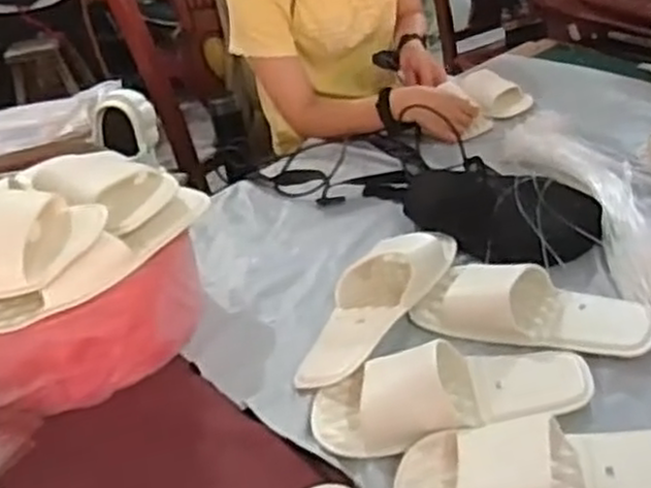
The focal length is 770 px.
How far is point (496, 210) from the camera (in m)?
0.987
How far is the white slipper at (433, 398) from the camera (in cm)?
74.4
